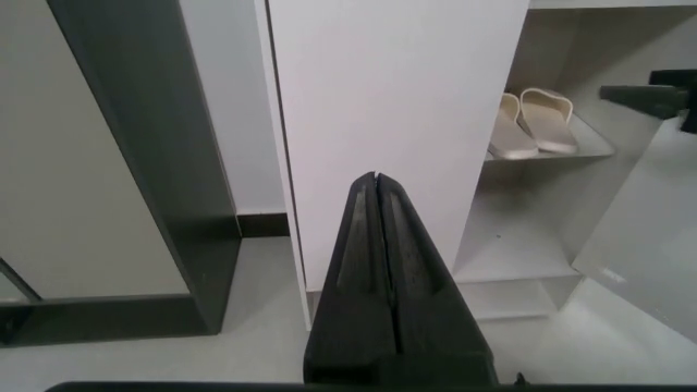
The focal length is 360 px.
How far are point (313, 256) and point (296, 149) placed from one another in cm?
17.2

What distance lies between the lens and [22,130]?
33.8 centimetres

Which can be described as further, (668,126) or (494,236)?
(494,236)

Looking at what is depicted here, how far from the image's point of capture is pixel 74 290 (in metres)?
0.499

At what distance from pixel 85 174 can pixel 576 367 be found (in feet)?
2.464

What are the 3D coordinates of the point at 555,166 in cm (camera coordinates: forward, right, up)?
(59.9, 35.5, 6.1)

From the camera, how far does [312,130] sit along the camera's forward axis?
14.20 inches

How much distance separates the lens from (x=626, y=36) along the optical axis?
1.474 ft

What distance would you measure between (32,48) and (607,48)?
655 millimetres

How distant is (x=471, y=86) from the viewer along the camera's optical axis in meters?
0.342

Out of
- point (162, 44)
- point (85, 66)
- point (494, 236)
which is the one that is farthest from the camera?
point (494, 236)

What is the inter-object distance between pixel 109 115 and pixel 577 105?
625 mm

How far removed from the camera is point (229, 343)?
602mm

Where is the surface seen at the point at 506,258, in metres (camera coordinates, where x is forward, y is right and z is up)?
(0.575, 0.260, -0.092)

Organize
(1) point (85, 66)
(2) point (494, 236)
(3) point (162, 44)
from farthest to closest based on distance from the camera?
(2) point (494, 236), (3) point (162, 44), (1) point (85, 66)

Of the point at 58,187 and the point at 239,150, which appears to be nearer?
the point at 58,187

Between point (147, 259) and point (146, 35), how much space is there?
279mm

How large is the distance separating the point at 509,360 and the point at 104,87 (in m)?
0.668

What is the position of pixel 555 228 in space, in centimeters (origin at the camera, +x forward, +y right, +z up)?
(60.4, 35.8, -4.5)

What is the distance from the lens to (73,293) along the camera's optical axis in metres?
0.504

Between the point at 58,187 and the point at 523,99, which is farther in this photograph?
the point at 523,99

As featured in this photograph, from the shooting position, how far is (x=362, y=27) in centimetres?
30.0

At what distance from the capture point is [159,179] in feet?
1.397
